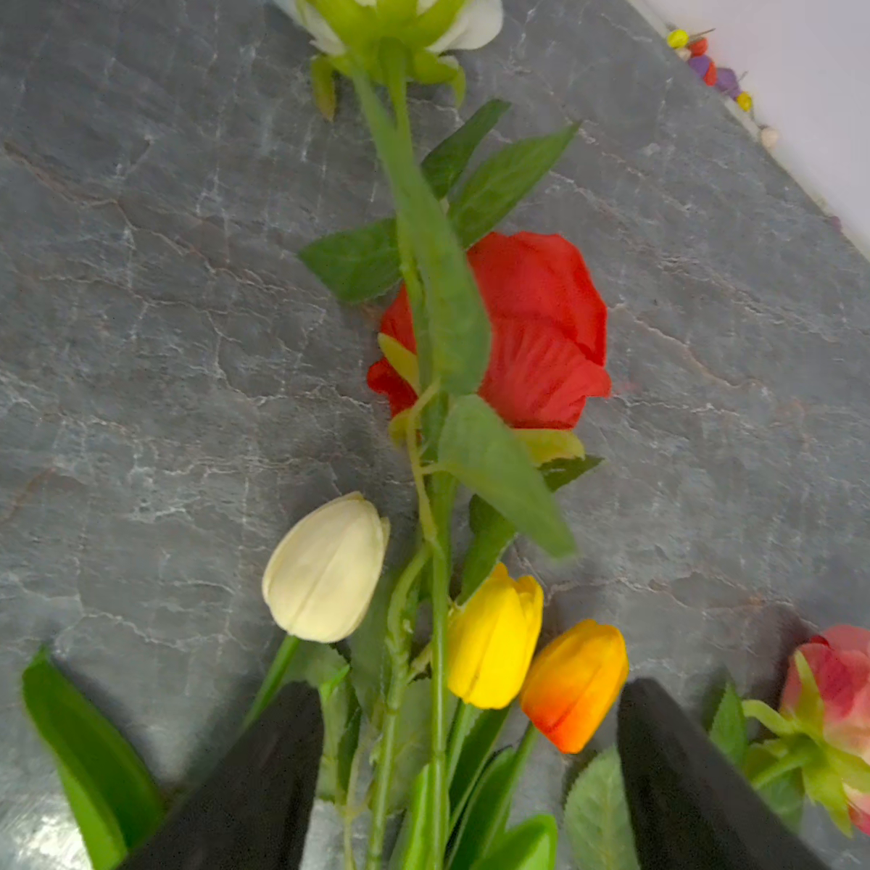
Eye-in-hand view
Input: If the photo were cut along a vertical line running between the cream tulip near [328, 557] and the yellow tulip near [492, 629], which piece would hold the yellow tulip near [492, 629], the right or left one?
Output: right
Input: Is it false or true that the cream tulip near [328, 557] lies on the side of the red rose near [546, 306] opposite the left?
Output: false
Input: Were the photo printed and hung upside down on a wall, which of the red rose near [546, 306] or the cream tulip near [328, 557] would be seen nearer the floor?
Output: the red rose
